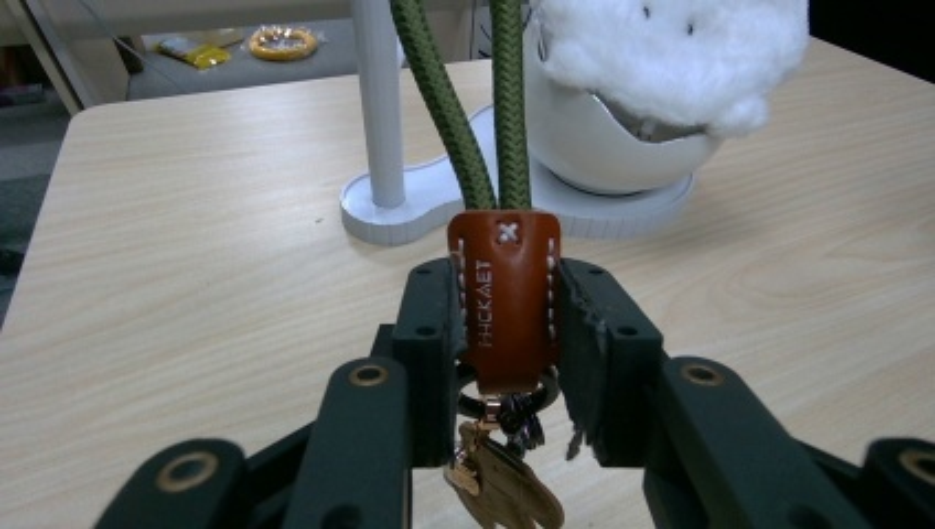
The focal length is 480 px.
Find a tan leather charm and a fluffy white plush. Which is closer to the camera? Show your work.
Tan leather charm: pixel (503, 241), depth ≈ 9.5 cm
Fluffy white plush: pixel (686, 60), depth ≈ 24.6 cm
Comparison: 9.5 < 24.6
Closer to the camera: tan leather charm
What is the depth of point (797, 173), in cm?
36.3
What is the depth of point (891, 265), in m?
0.29
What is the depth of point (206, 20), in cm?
125.7
